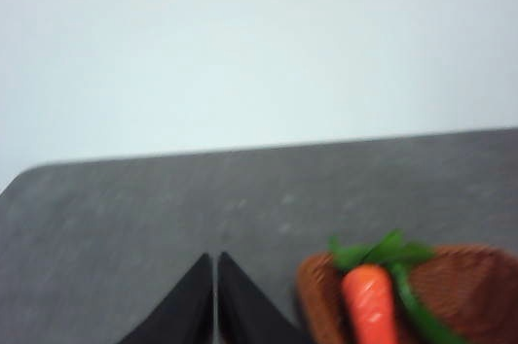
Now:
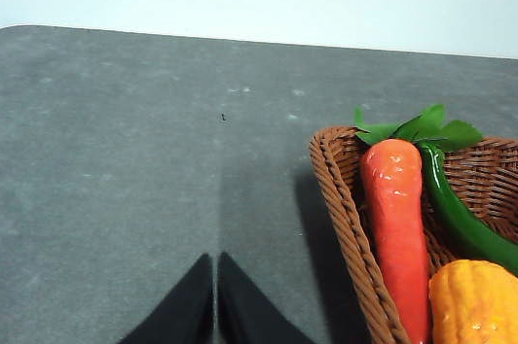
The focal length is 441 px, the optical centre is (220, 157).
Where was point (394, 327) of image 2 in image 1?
out of view
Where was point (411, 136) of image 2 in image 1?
[379, 258]
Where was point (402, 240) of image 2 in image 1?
out of view
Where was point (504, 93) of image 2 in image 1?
[471, 172]
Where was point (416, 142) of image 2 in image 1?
[384, 262]
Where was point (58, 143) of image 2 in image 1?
[88, 288]
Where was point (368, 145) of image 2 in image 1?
[345, 271]
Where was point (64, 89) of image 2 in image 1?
[86, 230]
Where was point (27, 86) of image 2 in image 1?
[54, 232]
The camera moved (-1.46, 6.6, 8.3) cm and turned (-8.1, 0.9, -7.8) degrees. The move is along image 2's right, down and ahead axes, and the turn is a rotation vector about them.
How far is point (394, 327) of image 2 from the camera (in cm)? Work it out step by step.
Match in image 1: out of view, so can't triangulate
Depth by eye ≈ 18.3 cm
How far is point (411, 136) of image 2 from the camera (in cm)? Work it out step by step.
Match in image 1: (379, 258)
Lens distortion: small
Corrected for the turn = (379, 258) rotated by (8.1, -0.9, 7.8) degrees = (357, 213)
Parallax in y = 213 - 136 = 77 px
Pixels from centre = 213 - 157 = 56 px
Depth = (focal length · move down - pixels from centre · move ahead) / parallax = (441 · 6.6 - 56 · 8.3) / 77 = (2910.6 - 464.8) / 77 = 2445.8 / 77 = 31.8 cm
